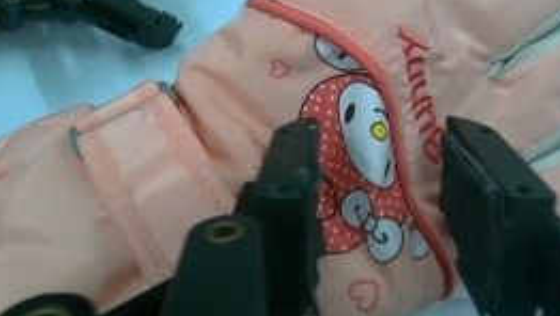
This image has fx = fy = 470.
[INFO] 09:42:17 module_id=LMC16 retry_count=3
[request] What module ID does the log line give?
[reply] The log line gives the module ID as LMC16.
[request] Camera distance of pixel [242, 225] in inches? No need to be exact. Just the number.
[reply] 3
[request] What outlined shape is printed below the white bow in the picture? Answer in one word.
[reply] Heart
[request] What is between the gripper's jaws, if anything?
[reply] A padded peach-pink glove is between the gripper's jaws.
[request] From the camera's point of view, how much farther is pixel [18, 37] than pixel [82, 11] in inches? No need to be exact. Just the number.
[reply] 2
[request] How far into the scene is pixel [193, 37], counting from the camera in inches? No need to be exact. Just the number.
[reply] 10
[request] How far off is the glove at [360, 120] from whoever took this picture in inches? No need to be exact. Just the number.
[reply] 5
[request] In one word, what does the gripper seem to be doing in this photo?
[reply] Grasping
